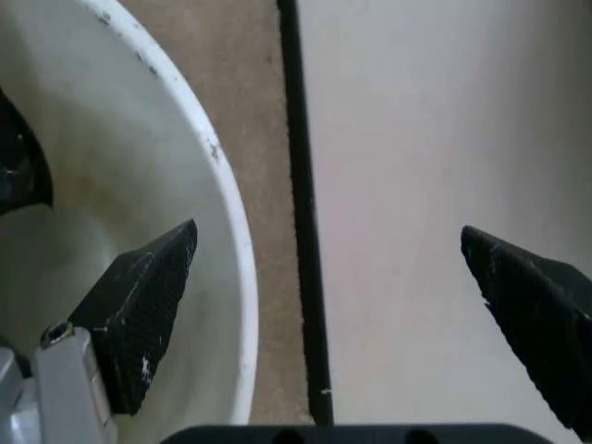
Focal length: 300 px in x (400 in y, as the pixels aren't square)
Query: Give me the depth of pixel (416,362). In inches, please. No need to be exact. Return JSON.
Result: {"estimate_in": 15}
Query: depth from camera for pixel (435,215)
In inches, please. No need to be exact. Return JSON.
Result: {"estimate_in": 14}
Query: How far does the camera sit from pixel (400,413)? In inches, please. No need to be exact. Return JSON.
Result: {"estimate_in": 15}
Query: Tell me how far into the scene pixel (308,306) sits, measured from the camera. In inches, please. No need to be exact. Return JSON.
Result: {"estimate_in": 21}
